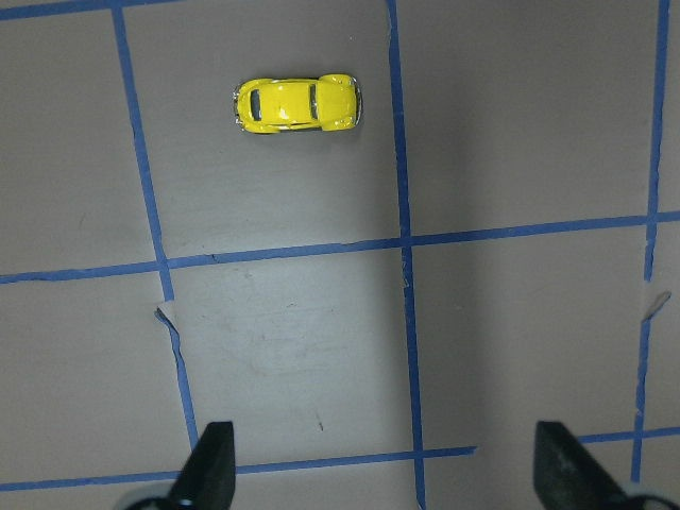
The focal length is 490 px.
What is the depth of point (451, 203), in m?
0.479
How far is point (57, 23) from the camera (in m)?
0.437
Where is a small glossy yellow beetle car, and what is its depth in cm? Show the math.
Location: (270, 105)
Edge pixels: (234, 107), (361, 101)
Apparent size = sqrt((361 - 234)^2 + (107 - 101)^2) = 127 px
True size: about 11.3 cm
Depth = focal length * true size / apparent size = 490 * 11.3 / 127 = 43.6 cm
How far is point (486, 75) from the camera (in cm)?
45.1
